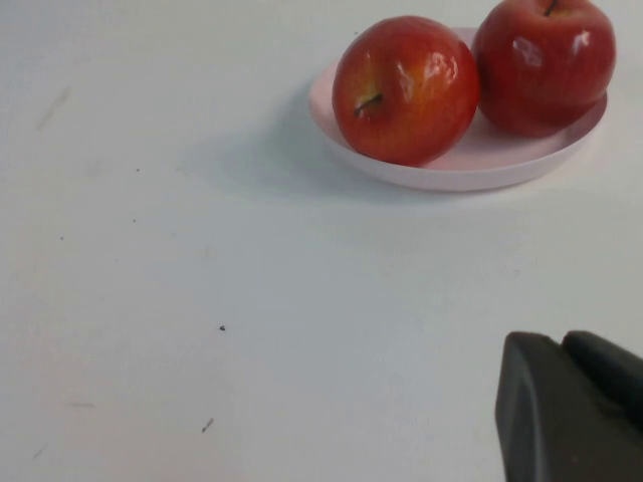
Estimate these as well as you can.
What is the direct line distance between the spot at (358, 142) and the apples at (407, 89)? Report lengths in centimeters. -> 3.9 centimeters.
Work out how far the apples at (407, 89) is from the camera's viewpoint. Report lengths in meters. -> 0.305 meters.
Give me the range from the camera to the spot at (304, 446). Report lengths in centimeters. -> 23.9 centimeters.
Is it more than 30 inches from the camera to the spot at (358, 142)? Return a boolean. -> False
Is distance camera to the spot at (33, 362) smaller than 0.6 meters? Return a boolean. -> True
